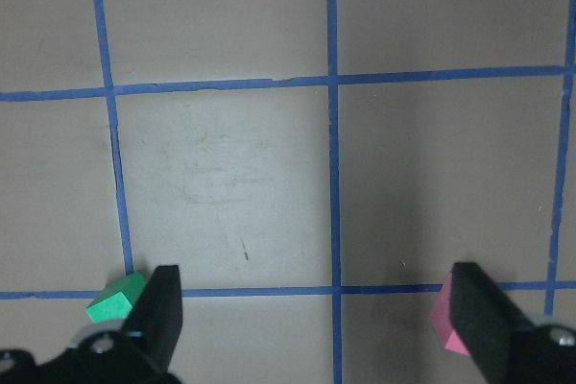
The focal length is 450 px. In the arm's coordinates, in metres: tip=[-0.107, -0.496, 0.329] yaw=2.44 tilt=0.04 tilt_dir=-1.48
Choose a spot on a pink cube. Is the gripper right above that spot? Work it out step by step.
Pink cube: pixel (441, 313)
Going straight down, the gripper lands at: (310, 143)
Gap right in the picture: about 0.142 m
Gap up in the picture: about -0.189 m
Picture right, in the arm's axes = (cos(yaw), sin(yaw)) = (cos(2.44), sin(2.44)) = (-0.764, 0.645)
Picture up, in the arm's axes = (-sin(yaw), cos(yaw)) = (-0.645, -0.764)
Move = gap right * picture right + gap up * picture up = 0.142 * (-0.764, 0.645) + (-0.189) * (-0.645, -0.764) = (0.013, 0.236) m
Goal = tip + move = (-0.107, -0.496) + (0.013, 0.236) = (-0.094, -0.260) m
Length of the move = sqrt(0.013^2 + 0.236^2) = 0.236 m
Lined up (within 0.02 m)? 0.236 >= 0.02, so no
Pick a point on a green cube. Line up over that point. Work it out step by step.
Green cube: pixel (116, 300)
Going straight down, the gripper lands at: (310, 143)
Gap right in the picture: about -0.213 m
Gap up in the picture: about -0.165 m
Picture right, in the arm's axes = (cos(yaw), sin(yaw)) = (cos(2.44), sin(2.44)) = (-0.764, 0.645)
Picture up, in the arm's axes = (-sin(yaw), cos(yaw)) = (-0.645, -0.764)
Move = gap right * picture right + gap up * picture up = -0.213 * (-0.764, 0.645) + (-0.165) * (-0.645, -0.764) = (0.269, -0.011) m
Goal = tip + move = (-0.107, -0.496) + (0.269, -0.011) = (0.162, -0.507) m
Length of the move = sqrt(0.269^2 + (-0.011)^2) = 0.269 m
Lined up to begin with (within 0.02 m)? 0.269 >= 0.02, so no
